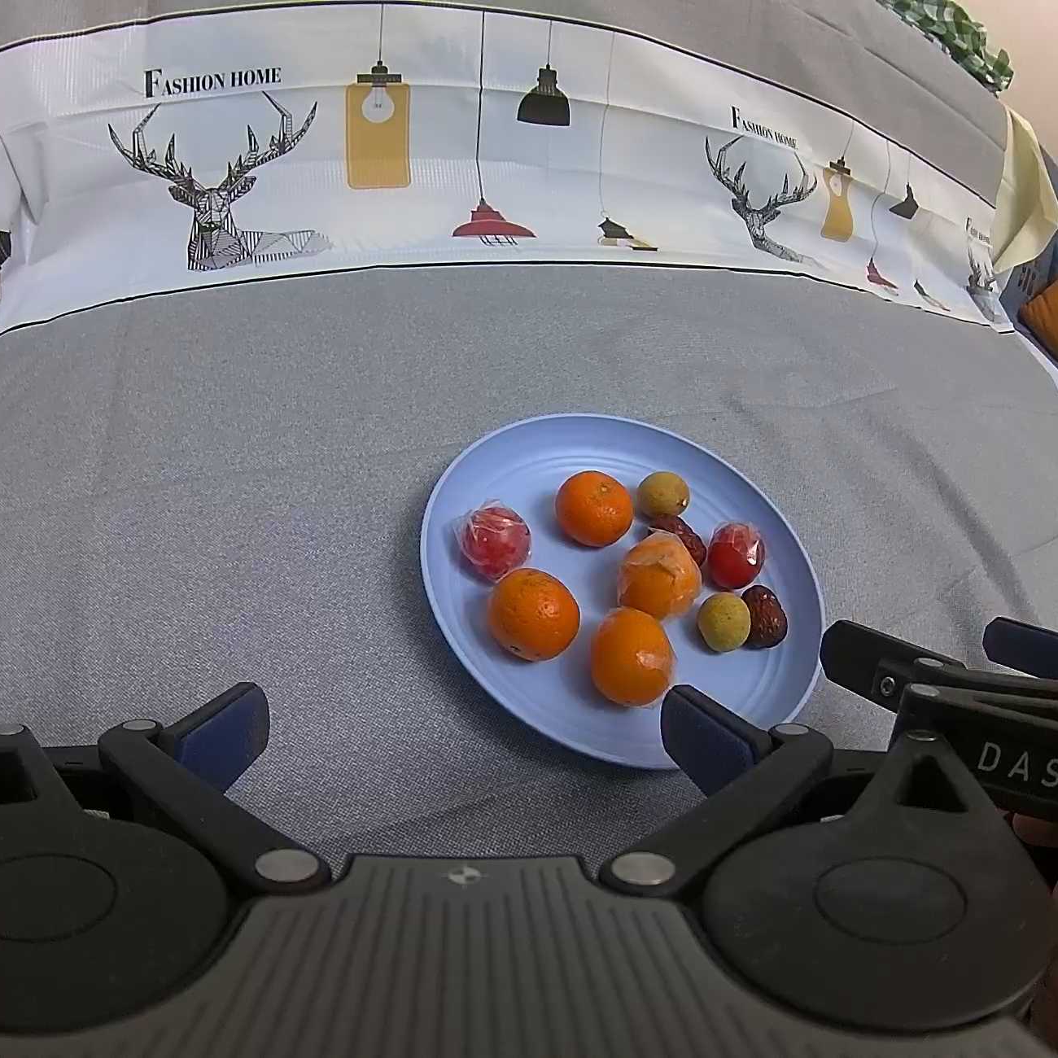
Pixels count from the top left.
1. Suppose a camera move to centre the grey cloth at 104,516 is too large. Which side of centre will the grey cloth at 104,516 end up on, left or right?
Right
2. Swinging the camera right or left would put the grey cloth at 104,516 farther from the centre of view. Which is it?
Right
